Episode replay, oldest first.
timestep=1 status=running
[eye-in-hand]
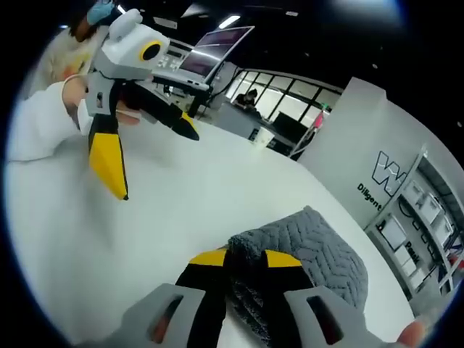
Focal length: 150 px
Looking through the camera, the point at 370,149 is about 171.7 centimetres away.
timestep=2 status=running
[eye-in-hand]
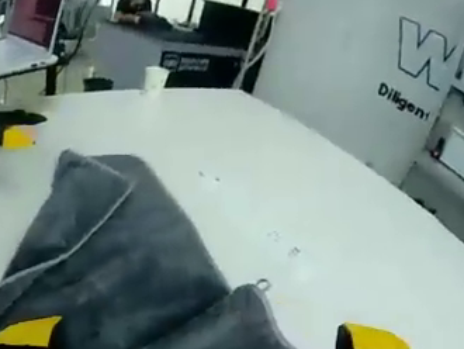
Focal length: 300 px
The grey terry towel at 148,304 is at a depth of 29.1 centimetres.
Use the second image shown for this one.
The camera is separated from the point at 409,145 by 219.1 centimetres.
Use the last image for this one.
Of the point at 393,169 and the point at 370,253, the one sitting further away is the point at 393,169.
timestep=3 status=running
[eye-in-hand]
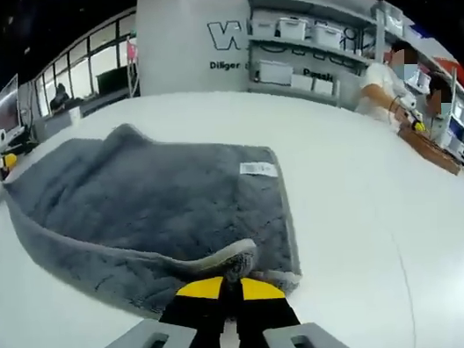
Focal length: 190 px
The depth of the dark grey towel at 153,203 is 19.8 centimetres.
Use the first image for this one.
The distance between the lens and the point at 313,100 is 312.1 centimetres.
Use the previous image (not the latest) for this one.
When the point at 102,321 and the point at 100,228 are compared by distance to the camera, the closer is the point at 102,321.
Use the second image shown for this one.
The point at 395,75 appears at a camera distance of 215.6 centimetres.
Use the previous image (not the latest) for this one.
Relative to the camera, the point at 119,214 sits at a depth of 40.1 centimetres.
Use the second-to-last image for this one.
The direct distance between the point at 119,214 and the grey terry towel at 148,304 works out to 15.6 centimetres.
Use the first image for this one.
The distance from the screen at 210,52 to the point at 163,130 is 30.1 centimetres.
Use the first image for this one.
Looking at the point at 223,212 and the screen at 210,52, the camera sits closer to the point at 223,212.
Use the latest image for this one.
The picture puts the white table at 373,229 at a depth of 16.8 centimetres.
